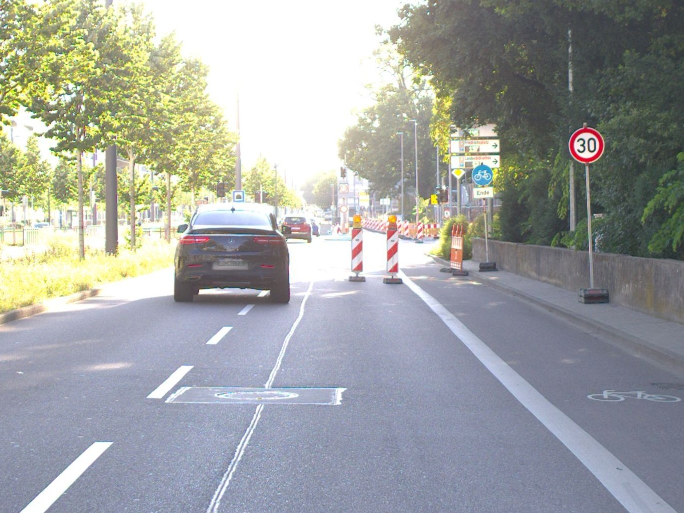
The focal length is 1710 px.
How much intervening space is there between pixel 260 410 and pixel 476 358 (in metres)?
5.84

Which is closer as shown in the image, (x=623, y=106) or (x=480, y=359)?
(x=480, y=359)

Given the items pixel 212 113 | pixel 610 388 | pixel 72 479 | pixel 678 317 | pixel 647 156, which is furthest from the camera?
pixel 212 113

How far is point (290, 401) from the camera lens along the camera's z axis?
1427cm

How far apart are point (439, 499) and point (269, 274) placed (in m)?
19.2

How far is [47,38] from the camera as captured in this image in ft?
96.5

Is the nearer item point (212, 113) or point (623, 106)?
point (623, 106)

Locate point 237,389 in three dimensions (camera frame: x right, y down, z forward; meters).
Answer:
(-0.95, 1.19, 15.42)

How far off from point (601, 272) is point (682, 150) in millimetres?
2947

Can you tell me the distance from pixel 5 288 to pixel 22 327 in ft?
8.41

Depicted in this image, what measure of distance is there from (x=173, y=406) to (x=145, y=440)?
84.8 inches

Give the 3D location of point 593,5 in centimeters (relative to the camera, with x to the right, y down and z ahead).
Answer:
(426, -424, 2898)

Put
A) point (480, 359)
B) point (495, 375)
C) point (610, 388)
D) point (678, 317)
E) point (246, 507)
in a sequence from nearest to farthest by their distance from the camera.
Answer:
point (246, 507)
point (610, 388)
point (495, 375)
point (480, 359)
point (678, 317)

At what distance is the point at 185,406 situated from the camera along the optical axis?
13.9 metres

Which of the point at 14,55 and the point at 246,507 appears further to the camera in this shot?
the point at 14,55

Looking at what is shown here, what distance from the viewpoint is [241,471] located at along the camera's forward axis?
402 inches

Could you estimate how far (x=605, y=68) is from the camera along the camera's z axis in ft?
111

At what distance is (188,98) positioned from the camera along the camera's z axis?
49820mm

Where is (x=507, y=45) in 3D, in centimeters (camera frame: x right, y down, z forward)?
(401, -507, 4127)

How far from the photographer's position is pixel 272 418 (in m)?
13.1

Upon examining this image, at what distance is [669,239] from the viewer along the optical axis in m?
28.2

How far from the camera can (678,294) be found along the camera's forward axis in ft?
77.3

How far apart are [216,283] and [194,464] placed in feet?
60.8
